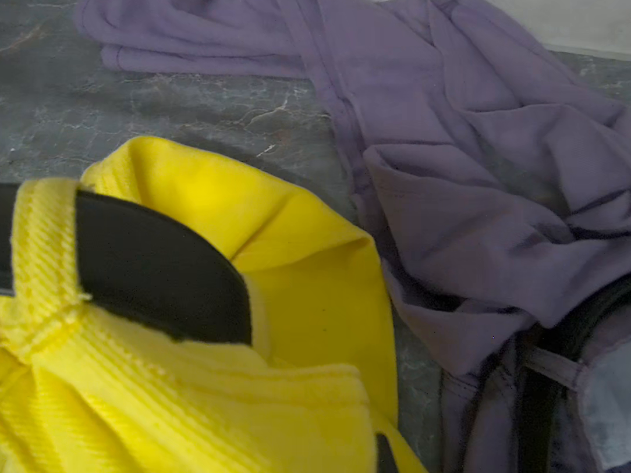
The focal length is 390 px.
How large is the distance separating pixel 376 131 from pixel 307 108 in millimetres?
71

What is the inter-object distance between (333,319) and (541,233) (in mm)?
140

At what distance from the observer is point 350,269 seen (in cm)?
27.0

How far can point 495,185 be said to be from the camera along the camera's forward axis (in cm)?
26.2

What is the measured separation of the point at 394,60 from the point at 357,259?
170 mm

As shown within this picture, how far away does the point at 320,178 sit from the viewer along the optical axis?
1.046 feet

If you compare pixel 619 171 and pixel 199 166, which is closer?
pixel 619 171

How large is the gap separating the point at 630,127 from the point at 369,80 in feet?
0.65

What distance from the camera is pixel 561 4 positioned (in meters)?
0.33

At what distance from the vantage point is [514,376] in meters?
0.22

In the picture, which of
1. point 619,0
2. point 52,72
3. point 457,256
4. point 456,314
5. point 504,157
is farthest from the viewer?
point 52,72

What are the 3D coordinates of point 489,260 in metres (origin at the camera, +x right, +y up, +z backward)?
(0.100, -0.013, -0.212)

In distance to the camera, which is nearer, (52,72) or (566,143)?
(566,143)

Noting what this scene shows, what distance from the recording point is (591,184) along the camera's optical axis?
224 millimetres

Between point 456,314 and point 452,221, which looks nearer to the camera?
point 456,314

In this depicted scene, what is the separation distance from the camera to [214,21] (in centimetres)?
35.9

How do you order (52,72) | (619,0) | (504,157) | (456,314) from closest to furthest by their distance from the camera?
(456,314)
(504,157)
(619,0)
(52,72)

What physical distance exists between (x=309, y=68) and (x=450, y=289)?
8.47 inches

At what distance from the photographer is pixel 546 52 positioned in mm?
313

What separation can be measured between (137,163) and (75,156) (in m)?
0.11

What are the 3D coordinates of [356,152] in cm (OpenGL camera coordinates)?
(3.4, 6.4, -31.5)

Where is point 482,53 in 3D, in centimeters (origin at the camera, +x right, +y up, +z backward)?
(14.7, 14.9, -32.3)

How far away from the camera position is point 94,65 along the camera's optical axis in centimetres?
40.0
